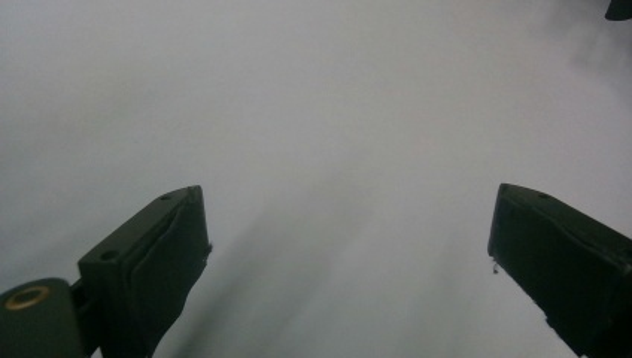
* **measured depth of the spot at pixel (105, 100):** 15 cm
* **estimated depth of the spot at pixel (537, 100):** 22 cm
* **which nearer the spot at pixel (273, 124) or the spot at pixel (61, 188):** the spot at pixel (61, 188)
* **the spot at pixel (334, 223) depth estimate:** 15 cm
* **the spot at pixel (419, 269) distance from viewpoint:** 15 cm
